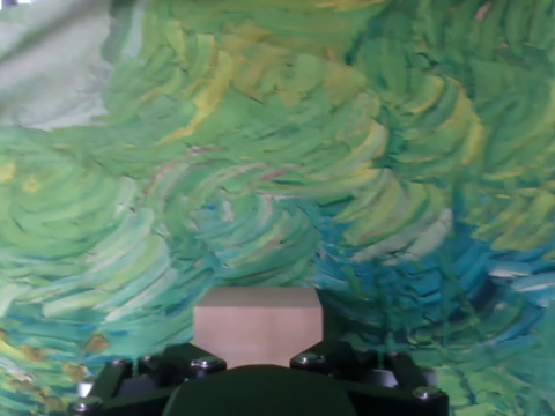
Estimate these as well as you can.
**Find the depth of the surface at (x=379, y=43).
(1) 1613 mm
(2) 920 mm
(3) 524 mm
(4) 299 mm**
4

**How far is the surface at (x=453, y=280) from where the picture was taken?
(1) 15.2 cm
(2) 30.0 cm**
2

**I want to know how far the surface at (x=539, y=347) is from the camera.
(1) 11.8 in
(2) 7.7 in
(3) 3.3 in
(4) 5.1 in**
1

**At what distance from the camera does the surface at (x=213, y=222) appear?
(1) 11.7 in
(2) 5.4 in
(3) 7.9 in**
1

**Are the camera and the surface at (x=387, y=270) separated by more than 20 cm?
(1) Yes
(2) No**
1

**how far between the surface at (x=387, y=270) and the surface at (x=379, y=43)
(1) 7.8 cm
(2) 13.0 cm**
2

